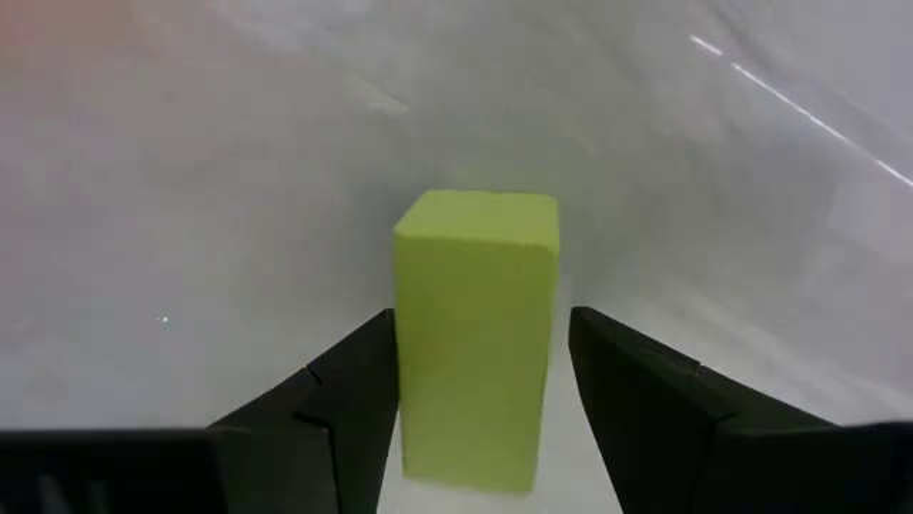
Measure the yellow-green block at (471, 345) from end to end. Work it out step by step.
Physical span ≈ 6.5 cm
Edge pixels: (465, 484), (478, 191)
Apparent span = sqrt((478 - 465)^2 + (484 - 191)^2) = 293 px
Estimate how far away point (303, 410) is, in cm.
6.1
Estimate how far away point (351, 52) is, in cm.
10.3
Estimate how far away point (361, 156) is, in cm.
11.2
